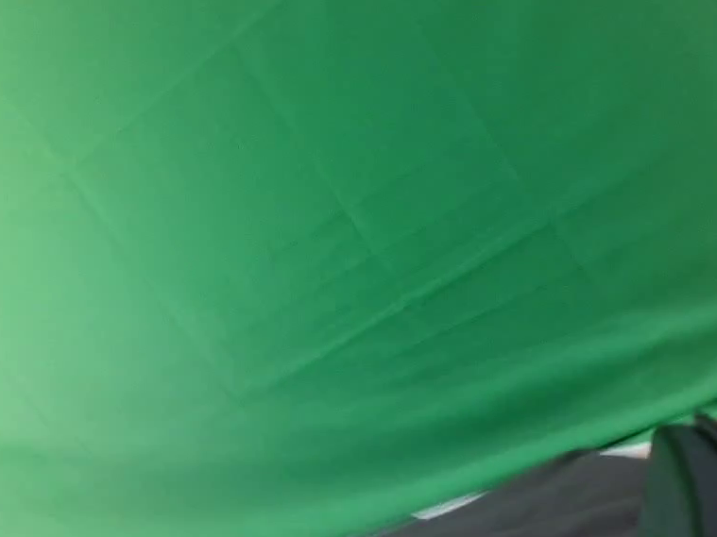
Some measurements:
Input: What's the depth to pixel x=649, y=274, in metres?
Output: 0.656 metres.
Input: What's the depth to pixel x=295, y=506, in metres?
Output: 0.753 metres.
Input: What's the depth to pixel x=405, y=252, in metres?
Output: 0.656 metres.
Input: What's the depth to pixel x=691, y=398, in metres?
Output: 0.675 metres.
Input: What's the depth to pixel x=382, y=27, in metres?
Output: 0.585 metres.
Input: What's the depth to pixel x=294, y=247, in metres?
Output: 0.659 metres.
